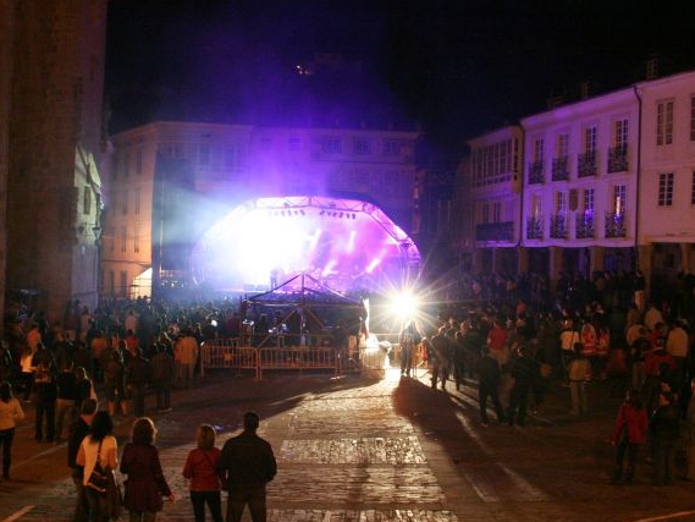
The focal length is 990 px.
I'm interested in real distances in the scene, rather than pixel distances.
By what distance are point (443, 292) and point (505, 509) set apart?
3177 centimetres

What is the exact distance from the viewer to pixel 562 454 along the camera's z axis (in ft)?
52.4

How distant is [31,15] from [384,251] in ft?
71.9

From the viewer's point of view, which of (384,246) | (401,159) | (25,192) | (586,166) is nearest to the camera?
(25,192)

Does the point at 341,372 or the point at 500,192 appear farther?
the point at 500,192

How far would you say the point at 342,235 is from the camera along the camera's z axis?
50052 millimetres

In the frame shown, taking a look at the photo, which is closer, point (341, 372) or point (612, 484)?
point (612, 484)

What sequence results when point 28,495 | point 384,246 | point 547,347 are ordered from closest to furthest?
point 28,495, point 547,347, point 384,246

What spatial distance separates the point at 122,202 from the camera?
6306 cm

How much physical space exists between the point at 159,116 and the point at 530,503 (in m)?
51.0

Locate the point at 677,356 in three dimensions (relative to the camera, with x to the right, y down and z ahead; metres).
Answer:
(6.63, 1.92, 19.91)

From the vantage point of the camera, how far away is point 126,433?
17.5m

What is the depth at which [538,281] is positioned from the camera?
37089 mm

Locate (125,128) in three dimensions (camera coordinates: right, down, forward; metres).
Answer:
(-14.32, -8.50, 63.52)

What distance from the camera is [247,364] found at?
26.9m

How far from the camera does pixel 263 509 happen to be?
969cm

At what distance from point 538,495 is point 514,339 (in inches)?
335

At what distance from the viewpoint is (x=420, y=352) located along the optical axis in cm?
2961

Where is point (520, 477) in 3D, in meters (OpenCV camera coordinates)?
(2.48, 3.10, 14.13)

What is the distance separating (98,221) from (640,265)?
20711 millimetres

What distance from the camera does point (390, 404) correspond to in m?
21.5

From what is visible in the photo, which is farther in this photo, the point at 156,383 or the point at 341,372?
the point at 341,372

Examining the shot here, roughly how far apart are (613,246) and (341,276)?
13.0 metres
